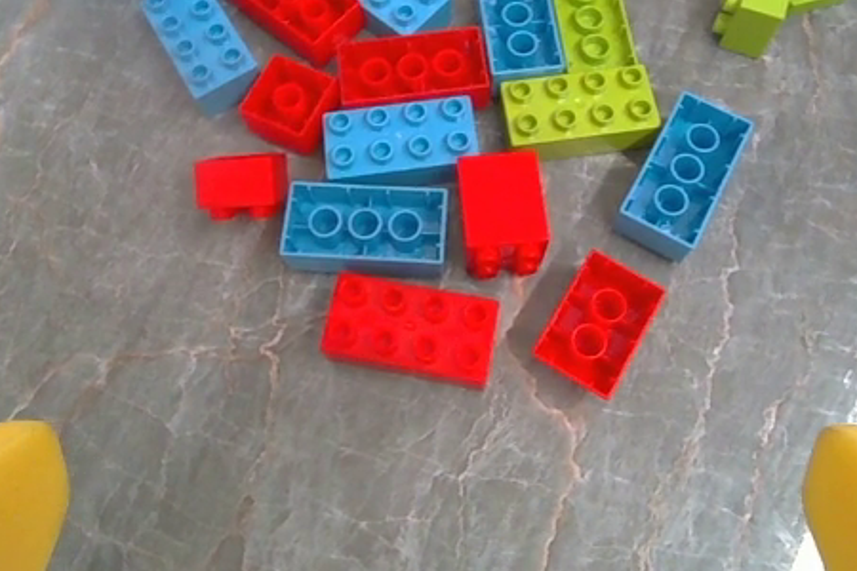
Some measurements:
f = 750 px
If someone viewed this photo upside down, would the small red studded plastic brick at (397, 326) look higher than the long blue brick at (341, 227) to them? yes
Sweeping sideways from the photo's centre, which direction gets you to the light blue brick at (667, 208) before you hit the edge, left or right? right
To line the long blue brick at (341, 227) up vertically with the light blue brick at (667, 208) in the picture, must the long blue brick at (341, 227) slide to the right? yes
